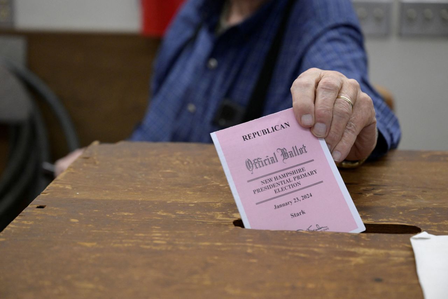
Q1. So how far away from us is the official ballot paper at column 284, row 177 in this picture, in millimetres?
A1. 580 millimetres

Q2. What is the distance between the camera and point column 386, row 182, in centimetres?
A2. 69.3 centimetres

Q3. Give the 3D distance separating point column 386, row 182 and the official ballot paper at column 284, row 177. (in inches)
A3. 6.7 inches

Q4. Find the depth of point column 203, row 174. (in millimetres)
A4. 711 millimetres

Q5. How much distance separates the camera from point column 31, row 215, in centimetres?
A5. 60.5 centimetres

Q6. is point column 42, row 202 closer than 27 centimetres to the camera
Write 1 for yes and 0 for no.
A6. 0

